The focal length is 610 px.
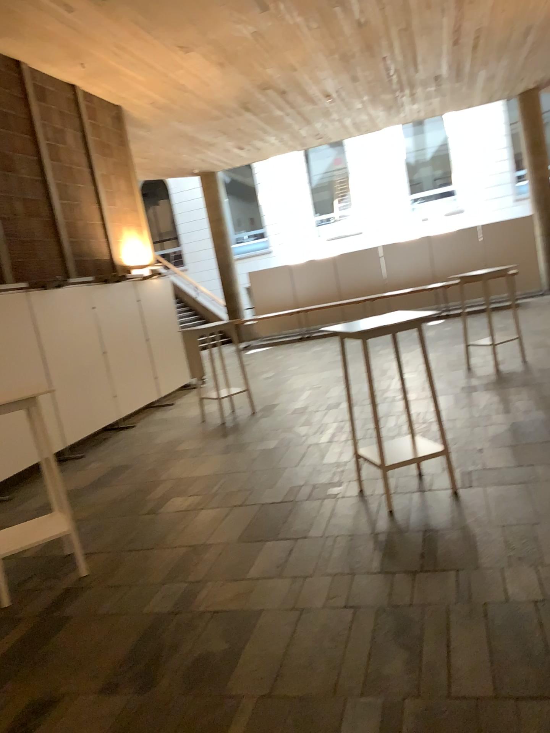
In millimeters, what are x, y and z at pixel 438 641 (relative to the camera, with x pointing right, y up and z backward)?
(676, -1161, -2504)

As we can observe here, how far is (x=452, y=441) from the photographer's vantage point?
4.94 metres

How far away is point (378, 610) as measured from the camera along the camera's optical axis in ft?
9.24

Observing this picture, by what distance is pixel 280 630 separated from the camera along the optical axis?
279 centimetres

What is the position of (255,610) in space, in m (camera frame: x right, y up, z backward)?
(-0.09, -1.24, -3.00)

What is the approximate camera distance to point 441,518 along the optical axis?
3.66 meters

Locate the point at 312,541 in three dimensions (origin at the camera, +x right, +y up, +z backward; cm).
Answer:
(23, -110, -366)

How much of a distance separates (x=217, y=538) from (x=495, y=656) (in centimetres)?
201

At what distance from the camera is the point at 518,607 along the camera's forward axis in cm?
264

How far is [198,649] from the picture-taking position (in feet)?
9.00

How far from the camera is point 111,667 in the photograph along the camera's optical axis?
2.73 metres

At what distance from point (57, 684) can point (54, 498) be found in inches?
50.5

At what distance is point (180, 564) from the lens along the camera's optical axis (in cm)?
367

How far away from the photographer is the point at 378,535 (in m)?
3.58

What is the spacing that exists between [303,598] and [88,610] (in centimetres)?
119
